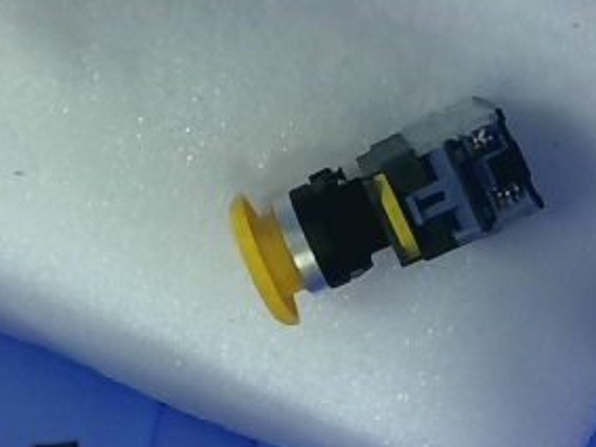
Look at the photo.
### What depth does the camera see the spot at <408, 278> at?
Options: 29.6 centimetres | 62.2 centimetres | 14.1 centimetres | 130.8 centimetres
29.6 centimetres

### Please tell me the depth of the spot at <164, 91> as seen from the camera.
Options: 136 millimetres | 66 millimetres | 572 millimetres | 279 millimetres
279 millimetres

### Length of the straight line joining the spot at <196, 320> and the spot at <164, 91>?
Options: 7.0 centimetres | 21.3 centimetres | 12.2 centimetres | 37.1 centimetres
7.0 centimetres

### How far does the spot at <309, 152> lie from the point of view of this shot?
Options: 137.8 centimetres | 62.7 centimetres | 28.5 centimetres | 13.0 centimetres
28.5 centimetres

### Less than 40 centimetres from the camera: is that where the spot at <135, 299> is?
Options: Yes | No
Yes

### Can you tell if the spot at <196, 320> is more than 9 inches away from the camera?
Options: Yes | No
Yes

